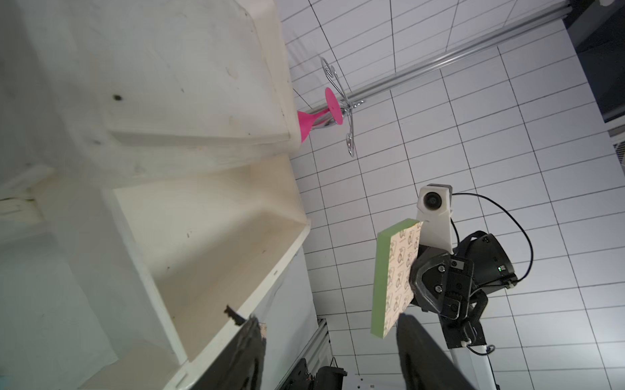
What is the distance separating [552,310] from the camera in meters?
0.588

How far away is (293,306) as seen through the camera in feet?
2.216

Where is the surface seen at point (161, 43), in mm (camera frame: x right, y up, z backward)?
(-105, 100, -165)

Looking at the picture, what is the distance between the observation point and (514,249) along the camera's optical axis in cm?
62.6

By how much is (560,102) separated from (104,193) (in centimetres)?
97.4

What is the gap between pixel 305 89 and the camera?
2.424 feet

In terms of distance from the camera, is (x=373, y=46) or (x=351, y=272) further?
(x=351, y=272)

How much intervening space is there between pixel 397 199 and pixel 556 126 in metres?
0.472

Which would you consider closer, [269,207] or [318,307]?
[269,207]

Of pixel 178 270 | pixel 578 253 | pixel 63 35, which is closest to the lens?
pixel 63 35

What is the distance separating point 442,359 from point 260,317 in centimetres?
54.1

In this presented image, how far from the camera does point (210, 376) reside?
6.3 centimetres

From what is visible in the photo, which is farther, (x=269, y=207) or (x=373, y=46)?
(x=373, y=46)

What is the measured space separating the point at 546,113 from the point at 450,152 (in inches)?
10.35

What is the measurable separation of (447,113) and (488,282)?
598 millimetres

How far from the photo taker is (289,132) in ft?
1.100

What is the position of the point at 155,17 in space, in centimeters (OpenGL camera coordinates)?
(-10.9, 11.6, -16.6)

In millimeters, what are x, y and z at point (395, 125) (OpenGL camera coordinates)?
(289, 224, -760)

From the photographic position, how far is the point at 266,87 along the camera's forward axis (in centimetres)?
30.7

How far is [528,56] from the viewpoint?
63.0 centimetres

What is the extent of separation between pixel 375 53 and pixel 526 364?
3.106ft

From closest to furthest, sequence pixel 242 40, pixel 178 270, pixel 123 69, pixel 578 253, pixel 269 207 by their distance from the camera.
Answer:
1. pixel 123 69
2. pixel 178 270
3. pixel 242 40
4. pixel 269 207
5. pixel 578 253

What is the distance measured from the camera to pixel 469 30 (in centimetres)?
62.5
